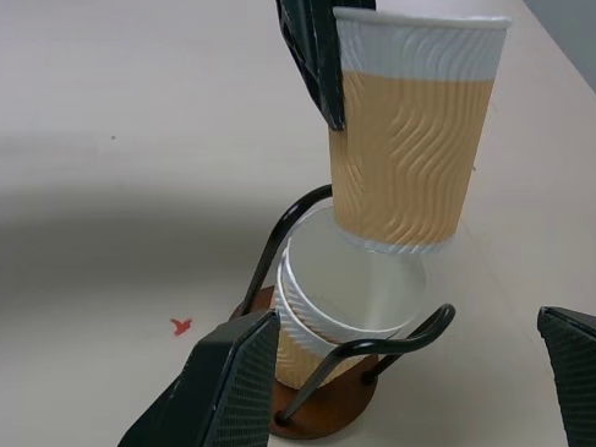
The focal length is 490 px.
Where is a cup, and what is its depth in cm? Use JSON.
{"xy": [417, 74], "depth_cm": 15.4}
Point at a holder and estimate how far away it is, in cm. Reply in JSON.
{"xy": [338, 407], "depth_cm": 29.6}
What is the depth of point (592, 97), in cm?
72.5
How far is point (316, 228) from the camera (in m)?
0.226
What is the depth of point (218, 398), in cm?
6.8
